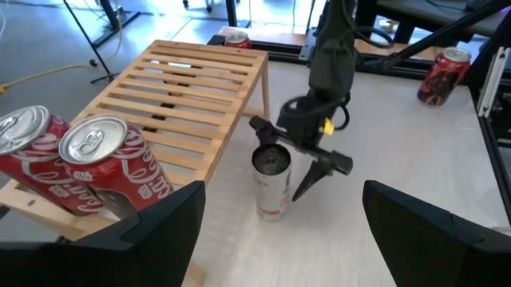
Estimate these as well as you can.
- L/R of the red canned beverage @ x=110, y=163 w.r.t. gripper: left
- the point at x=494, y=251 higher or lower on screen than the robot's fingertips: lower
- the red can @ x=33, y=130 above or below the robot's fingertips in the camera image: above
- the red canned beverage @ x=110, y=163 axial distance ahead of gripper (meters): 0.089
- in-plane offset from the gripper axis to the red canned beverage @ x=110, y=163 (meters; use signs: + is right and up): [-0.127, -0.026]
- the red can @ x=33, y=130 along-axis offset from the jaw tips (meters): 0.108
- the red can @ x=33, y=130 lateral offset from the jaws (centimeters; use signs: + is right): -19.8
